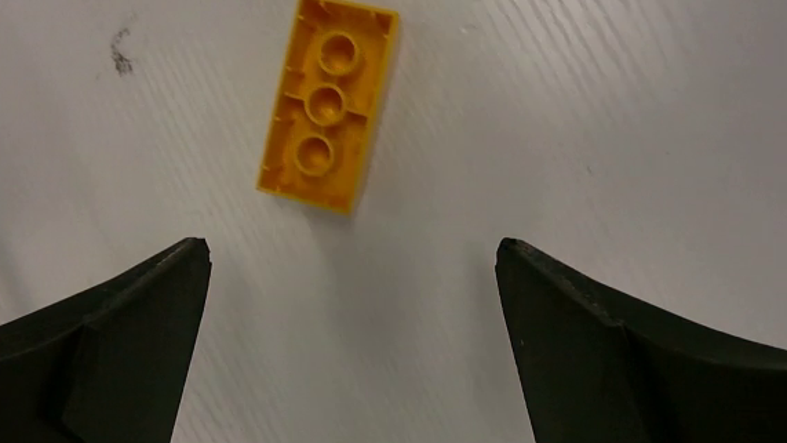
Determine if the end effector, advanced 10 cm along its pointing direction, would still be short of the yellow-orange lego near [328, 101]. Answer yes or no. No.
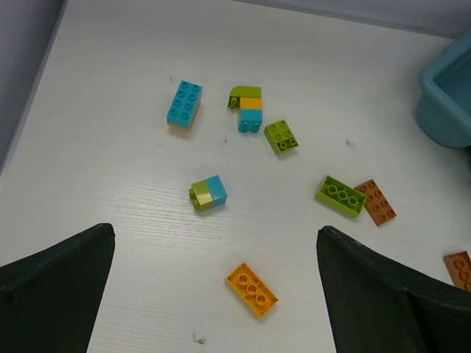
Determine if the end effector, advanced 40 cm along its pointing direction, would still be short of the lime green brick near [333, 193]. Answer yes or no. No.
